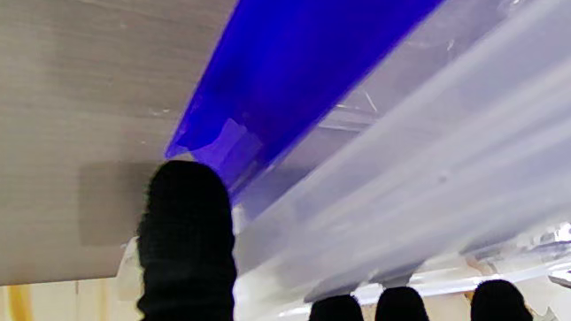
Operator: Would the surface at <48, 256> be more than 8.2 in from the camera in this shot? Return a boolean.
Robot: True
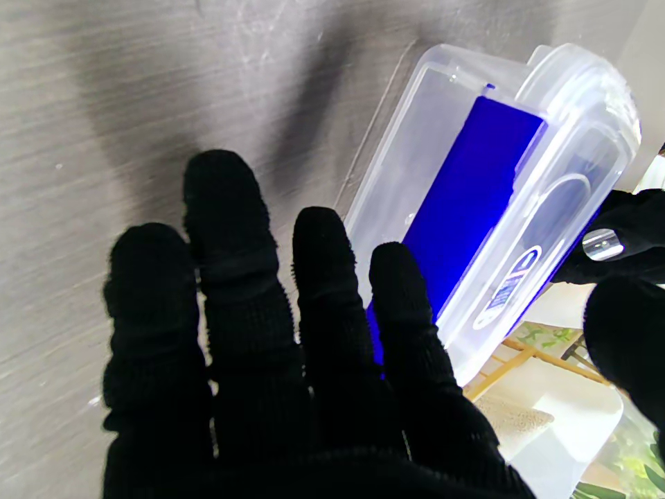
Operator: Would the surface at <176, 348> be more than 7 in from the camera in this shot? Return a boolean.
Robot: False
